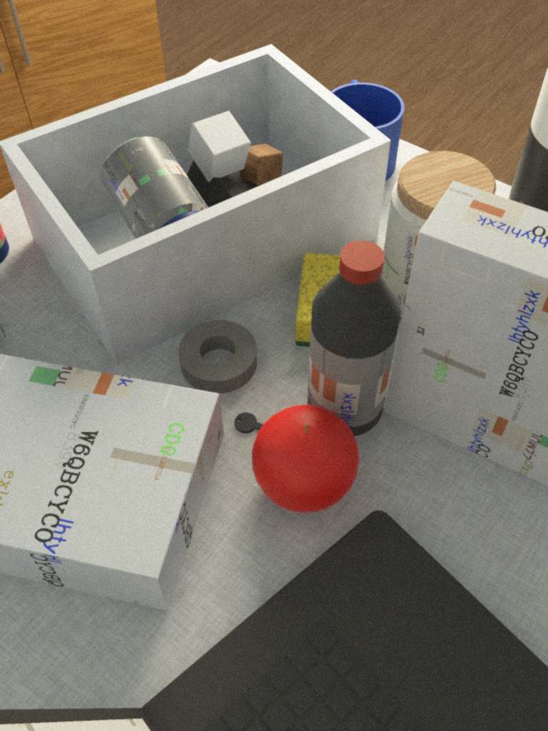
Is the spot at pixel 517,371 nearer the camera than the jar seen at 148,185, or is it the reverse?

spot at pixel 517,371

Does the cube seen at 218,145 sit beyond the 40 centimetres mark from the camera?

yes

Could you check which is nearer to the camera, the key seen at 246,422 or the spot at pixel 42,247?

key seen at 246,422

